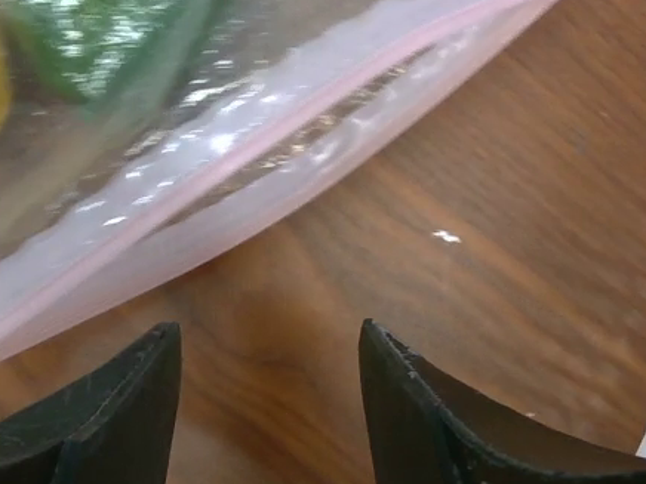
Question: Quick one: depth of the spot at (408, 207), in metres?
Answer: approx. 0.201m

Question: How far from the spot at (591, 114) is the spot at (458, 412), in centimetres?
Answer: approx. 15.3cm

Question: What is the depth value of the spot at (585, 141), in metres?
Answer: approx. 0.205m

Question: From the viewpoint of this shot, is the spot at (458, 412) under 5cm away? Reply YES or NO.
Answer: NO

